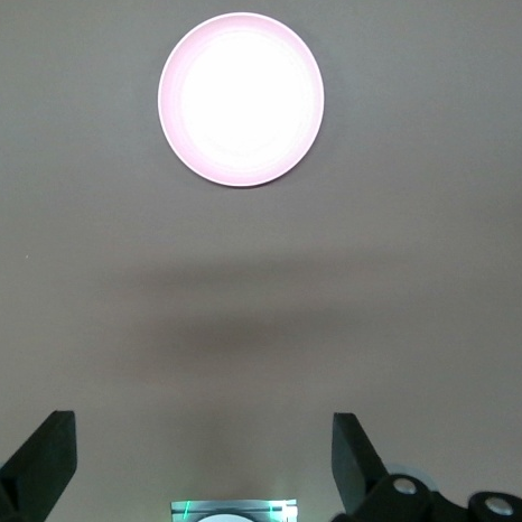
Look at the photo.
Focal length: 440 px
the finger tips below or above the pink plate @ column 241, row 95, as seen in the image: Below.
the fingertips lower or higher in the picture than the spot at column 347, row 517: Higher.
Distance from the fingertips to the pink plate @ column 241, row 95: 44.9 cm.
